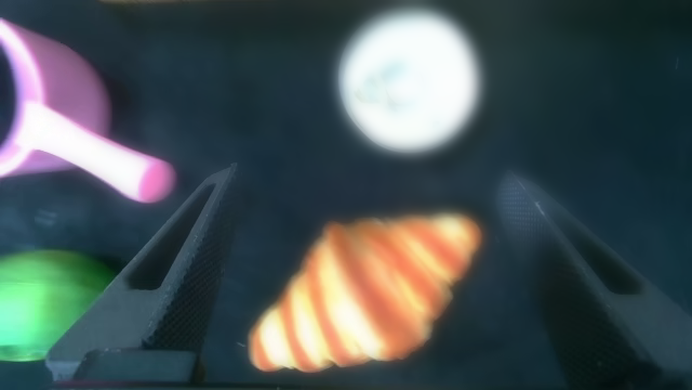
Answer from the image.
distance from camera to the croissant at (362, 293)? 7.0 inches.
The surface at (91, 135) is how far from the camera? 6.6 inches.
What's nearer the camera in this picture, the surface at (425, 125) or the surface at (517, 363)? The surface at (425, 125).
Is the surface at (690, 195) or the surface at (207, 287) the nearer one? The surface at (207, 287).
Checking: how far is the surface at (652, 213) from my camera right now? 7.9 inches.
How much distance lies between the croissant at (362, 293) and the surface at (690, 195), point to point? 7.7 inches.
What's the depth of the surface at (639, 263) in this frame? 8.0 inches.
